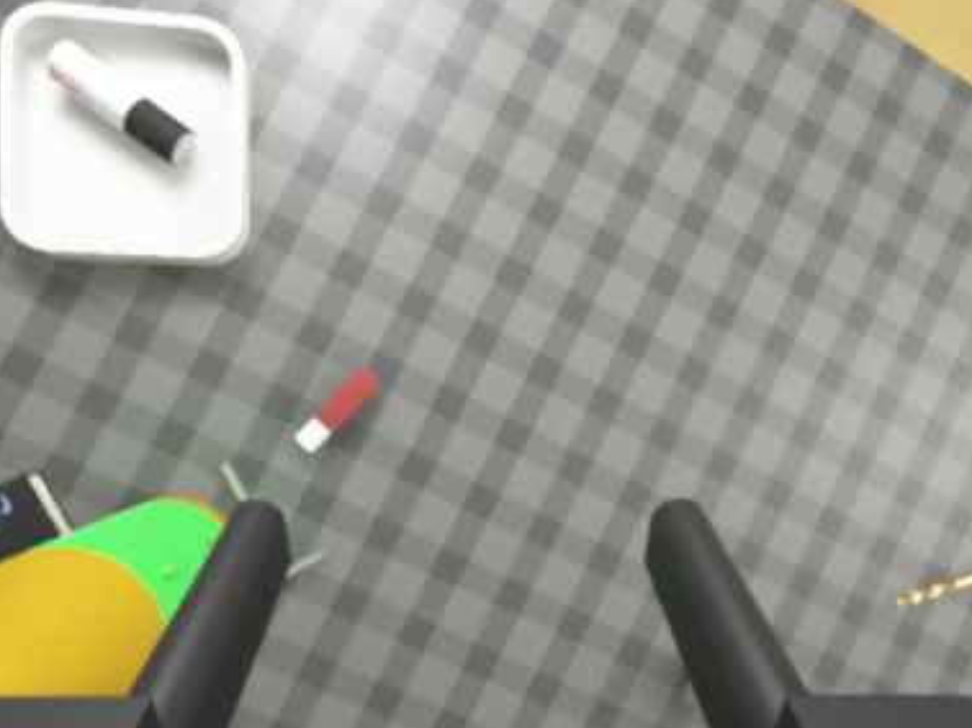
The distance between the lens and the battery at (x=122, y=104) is 30.9 cm.
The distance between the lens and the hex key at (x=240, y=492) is 33.7 cm.
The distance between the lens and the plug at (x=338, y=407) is 33.7 cm.
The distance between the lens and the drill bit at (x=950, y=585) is 40.4 cm.
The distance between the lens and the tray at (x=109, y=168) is 32.7 cm.
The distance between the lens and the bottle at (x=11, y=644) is 16.8 cm.
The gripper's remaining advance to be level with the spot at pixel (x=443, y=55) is 33.0 cm.
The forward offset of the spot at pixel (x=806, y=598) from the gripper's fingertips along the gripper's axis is 22.2 cm.
